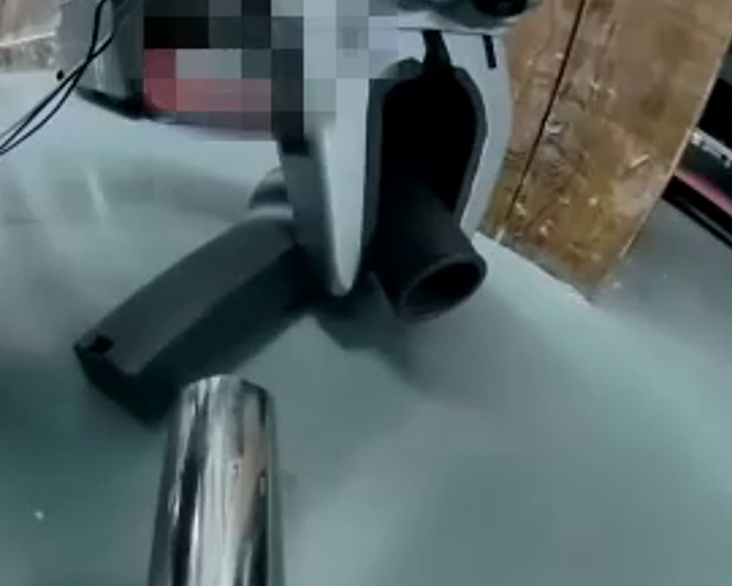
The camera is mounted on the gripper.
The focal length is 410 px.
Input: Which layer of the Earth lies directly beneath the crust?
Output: The mantle.
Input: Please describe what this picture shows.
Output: The picture shows a grey and black device, with part of it pixelated, above a pale blue-green surface, with a shiny cylinder in the foreground and brown planks behind.
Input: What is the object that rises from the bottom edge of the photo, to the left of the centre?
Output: It is a shiny, chrome-coloured metal tube.
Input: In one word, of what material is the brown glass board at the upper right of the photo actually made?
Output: Wood.
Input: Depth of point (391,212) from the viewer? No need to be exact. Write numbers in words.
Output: One hundred ninety-two millimetres
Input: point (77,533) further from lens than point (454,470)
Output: No
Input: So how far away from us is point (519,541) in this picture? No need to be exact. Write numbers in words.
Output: One hundred thirty-seven millimetres
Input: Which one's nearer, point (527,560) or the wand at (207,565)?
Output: The wand at (207,565)
